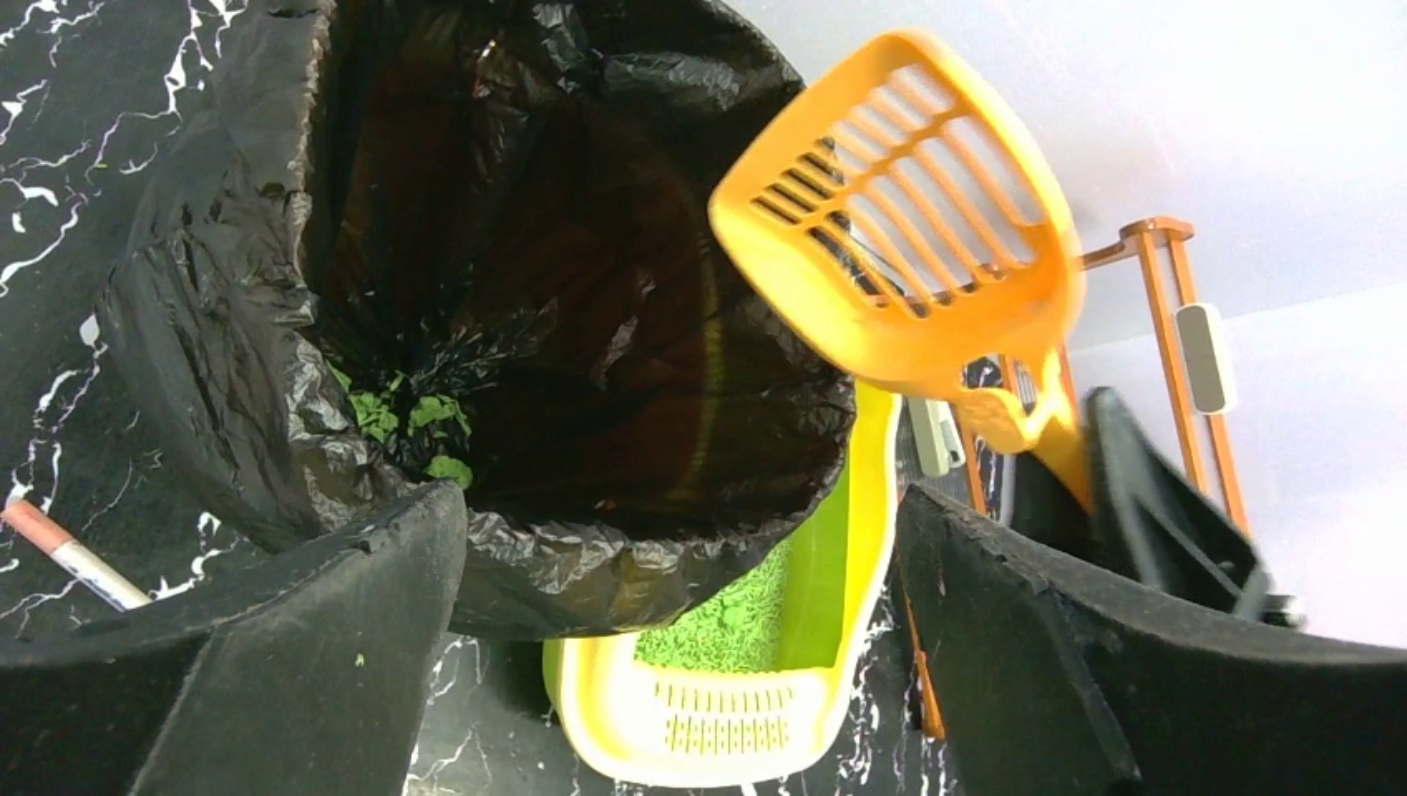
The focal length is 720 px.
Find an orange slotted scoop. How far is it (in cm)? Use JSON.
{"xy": [891, 211], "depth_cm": 24.0}
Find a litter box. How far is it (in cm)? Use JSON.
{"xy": [671, 728], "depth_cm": 49.3}
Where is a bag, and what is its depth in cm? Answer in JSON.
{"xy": [422, 236], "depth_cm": 41.0}
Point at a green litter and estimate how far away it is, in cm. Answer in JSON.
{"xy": [720, 639], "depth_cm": 62.4}
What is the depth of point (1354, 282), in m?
0.788
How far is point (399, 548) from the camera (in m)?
0.114
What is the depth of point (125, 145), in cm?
42.9
